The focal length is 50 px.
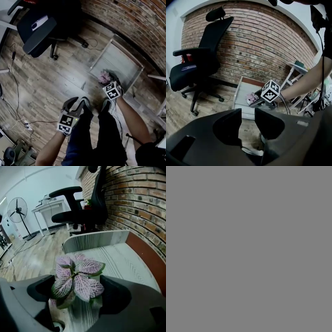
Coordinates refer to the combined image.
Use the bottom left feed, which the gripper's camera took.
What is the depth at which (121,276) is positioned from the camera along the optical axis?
11.7 cm

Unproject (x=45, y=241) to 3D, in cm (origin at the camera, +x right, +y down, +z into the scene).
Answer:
(-86.0, -17.5, 100.5)

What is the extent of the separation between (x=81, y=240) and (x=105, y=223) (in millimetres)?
721

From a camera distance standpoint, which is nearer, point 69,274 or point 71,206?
point 69,274

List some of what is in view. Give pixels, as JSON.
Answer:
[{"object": "pink-leaved plant", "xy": [75, 281]}]

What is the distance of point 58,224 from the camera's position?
5.382 ft

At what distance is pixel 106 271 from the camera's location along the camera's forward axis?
0.436 feet

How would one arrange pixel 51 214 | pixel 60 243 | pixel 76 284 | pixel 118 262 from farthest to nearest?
pixel 51 214, pixel 60 243, pixel 118 262, pixel 76 284

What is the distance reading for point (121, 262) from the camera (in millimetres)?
148

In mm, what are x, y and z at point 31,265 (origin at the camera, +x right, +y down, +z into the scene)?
(-753, 243, 539)

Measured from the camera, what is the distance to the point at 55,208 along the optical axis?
1249mm

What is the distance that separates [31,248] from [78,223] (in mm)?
1201

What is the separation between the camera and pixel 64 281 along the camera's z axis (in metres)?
0.06

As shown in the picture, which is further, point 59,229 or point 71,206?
point 59,229

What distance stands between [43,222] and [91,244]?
2.07 m

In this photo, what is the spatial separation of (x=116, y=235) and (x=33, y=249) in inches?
51.46

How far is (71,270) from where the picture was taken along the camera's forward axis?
77 millimetres

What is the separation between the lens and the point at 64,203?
48.28 inches
